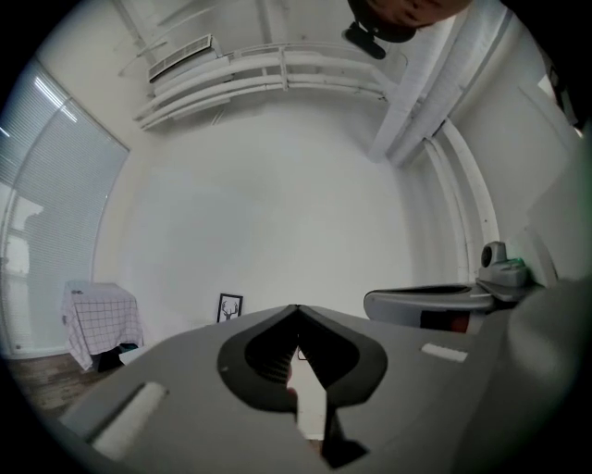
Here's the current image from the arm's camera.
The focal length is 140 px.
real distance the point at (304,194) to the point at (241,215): 46.1cm.
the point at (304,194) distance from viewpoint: 94.7cm.
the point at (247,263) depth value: 85.3cm.
